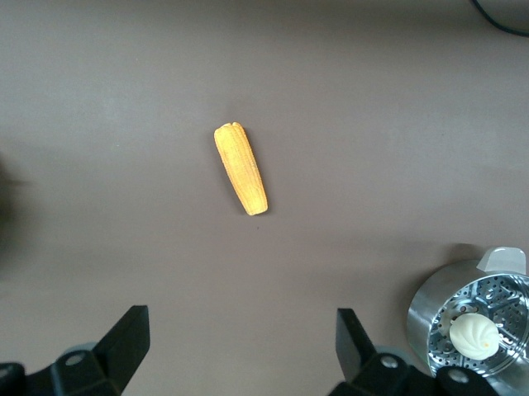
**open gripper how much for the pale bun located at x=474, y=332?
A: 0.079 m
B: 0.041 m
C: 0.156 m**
A

